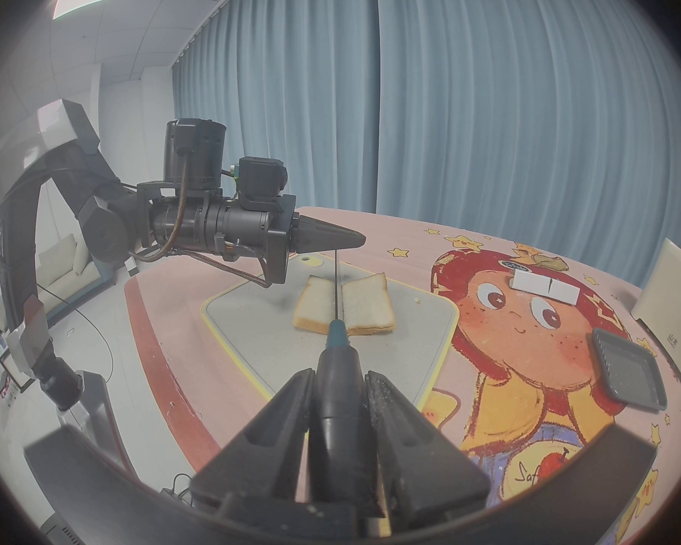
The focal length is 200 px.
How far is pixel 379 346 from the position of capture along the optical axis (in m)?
0.166

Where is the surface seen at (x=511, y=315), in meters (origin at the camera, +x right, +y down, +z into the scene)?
(0.202, 0.051, 0.185)

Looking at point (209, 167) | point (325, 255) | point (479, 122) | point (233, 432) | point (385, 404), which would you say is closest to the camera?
point (385, 404)

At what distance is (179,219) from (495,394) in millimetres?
288

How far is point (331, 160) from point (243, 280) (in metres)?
1.073

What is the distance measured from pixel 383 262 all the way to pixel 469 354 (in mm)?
186

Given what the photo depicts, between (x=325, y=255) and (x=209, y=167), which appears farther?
(x=325, y=255)

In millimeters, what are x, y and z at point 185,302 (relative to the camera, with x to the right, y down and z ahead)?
(-210, 41, 225)

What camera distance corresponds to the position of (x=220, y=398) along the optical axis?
0.123m

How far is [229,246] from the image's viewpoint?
0.159 metres

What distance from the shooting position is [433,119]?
2.320 feet

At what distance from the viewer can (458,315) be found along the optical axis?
19.2 centimetres

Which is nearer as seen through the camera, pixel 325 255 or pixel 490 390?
pixel 490 390

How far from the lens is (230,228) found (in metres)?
0.152

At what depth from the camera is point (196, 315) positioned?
204 mm

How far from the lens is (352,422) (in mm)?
62

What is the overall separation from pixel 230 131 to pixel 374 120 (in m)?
1.380
